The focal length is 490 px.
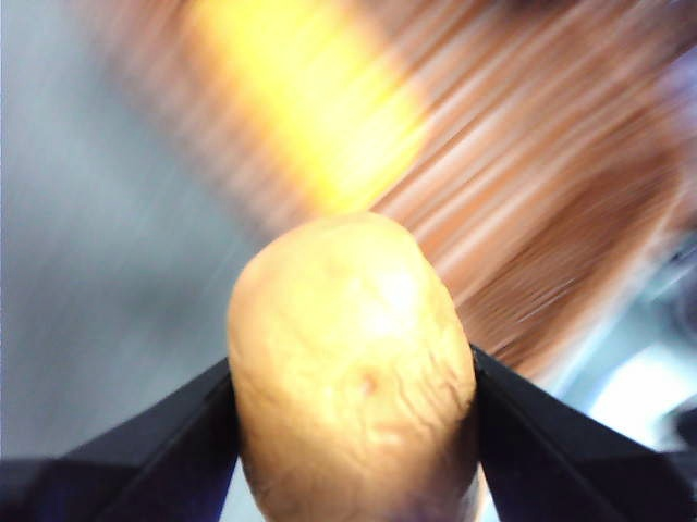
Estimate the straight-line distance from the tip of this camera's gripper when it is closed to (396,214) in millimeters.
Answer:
161

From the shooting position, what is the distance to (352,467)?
9.2cm

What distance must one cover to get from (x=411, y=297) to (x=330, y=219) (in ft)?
0.089

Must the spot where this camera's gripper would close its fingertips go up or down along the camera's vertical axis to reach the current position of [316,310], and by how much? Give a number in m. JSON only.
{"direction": "up", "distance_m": 0.018}

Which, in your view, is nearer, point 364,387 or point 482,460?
point 364,387

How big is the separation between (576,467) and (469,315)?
0.671 ft

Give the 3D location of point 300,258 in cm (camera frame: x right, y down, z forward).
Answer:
(-1.1, -0.1, 10.0)

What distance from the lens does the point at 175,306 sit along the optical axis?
1.109 feet

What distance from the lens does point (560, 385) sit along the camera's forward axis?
42.2cm

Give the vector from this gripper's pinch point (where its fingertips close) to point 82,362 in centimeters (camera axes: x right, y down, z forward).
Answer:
(-16.9, 3.6, 17.5)

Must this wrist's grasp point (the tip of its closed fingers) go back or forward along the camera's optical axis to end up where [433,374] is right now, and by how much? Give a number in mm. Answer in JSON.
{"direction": "back", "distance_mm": 35}

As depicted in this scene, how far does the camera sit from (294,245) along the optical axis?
0.342 ft

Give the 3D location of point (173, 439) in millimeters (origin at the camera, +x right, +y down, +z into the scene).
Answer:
(-32, 31, 86)

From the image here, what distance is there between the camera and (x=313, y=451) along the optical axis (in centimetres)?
9.2

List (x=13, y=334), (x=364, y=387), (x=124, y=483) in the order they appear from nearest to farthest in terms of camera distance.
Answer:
1. (x=124, y=483)
2. (x=364, y=387)
3. (x=13, y=334)

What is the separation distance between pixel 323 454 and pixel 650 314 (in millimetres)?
490

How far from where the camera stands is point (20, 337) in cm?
30.2

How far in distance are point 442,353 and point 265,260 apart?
42 millimetres

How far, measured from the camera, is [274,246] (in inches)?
4.26

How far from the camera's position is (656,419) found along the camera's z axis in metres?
0.439

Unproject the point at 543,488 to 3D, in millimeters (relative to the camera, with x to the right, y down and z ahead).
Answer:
(33, 40, 88)

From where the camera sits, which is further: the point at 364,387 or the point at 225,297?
the point at 225,297

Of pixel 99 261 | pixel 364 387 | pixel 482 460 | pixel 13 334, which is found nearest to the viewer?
pixel 364 387

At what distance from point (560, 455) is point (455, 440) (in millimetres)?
25

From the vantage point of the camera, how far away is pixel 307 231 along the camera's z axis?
0.353 ft

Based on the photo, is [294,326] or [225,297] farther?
[225,297]

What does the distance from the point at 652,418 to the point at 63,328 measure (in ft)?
1.552
